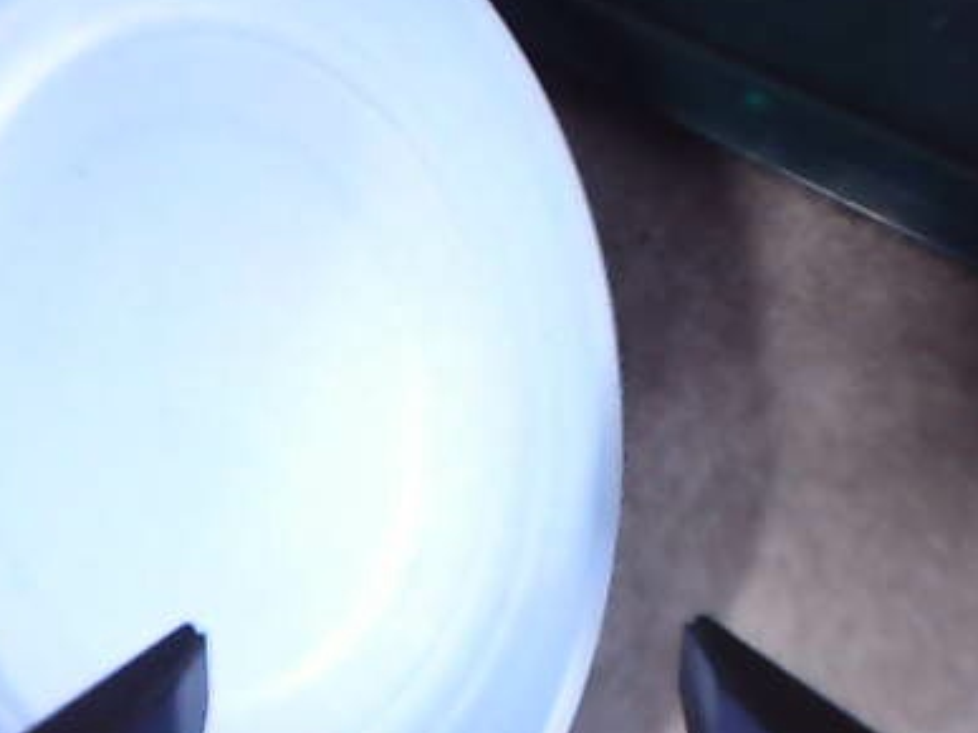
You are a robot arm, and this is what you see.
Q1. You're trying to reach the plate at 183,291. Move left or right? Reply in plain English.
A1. With respect to the fingers, the plate at 183,291 is located on the left.

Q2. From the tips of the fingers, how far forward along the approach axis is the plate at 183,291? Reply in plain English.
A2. Ignoring sideways offset, the plate at 183,291 is ahead of the fingertips along the gripper's axis by 3.9 in.

